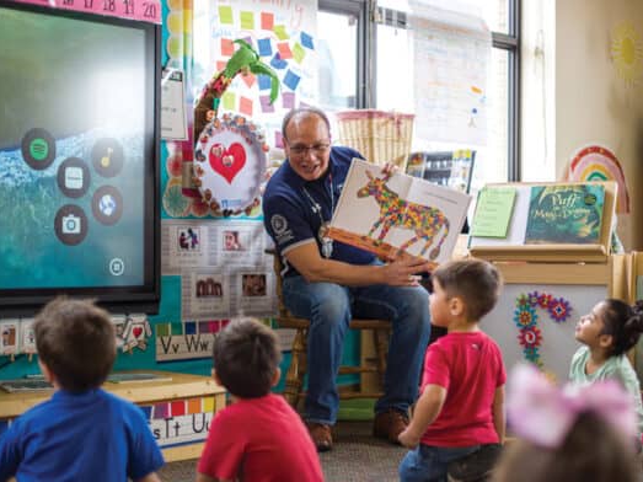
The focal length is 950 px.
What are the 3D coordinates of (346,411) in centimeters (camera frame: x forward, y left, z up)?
(346, -9, -62)

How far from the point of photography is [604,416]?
0.68 meters

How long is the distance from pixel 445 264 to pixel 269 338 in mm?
627

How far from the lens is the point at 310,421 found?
9.50ft

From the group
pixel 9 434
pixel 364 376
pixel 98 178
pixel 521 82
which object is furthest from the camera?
pixel 521 82

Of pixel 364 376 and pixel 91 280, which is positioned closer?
pixel 91 280

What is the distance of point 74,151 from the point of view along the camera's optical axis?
9.33 feet

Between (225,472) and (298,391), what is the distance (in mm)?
1618

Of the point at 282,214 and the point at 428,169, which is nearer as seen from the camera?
the point at 282,214

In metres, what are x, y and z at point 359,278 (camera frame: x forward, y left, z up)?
(3.03, -0.12, -0.12)

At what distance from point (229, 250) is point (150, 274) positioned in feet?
1.96

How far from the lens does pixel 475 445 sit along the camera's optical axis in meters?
2.02

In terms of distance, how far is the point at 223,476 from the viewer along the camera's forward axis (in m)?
1.58

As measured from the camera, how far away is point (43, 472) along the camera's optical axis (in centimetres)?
155

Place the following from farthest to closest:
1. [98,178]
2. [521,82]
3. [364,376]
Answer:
[521,82] → [364,376] → [98,178]

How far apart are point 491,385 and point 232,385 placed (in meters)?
0.67

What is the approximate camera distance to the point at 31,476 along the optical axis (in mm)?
1567

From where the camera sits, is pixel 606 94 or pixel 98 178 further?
pixel 606 94

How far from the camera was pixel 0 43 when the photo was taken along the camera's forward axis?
2715 millimetres

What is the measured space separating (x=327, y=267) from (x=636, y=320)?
3.14 ft

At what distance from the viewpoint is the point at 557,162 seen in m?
4.97

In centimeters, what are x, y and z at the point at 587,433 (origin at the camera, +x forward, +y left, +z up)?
(69, -19, -14)

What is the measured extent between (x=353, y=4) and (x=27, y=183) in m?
1.95
